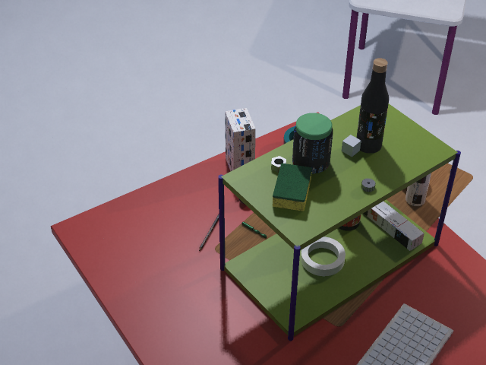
(1) For this image, determine the depth of the jar at <313, 141>. Tell me briefly.
Solution: The jar at <313, 141> sits about 178 cm away.
(2) Please report the distance between the lens and the sponge at <291, 187>. Tell me briefly.
Solution: About 177 cm.
(3) Please tell me whether the spot at <97, 335> or the spot at <336, 250> is farther from the camera. Tell me briefly.
Solution: The spot at <97, 335> is more distant.
(4) What distance separates the spot at <266, 270> from the camera? Tell me briefly.
Solution: That's 204 cm.
(5) What distance separates the jar at <313, 141> from the nut at <277, 162>? Tell me briefly.
Solution: roughly 12 cm
(6) Could you estimate how far the bottle at <373, 109> is from the camera? Tell me briefly.
Solution: The camera is 182 cm from the bottle at <373, 109>.
(7) What's the camera depth reading for the nut at <277, 162>? Tell me briefly.
Solution: Depth: 187 cm.
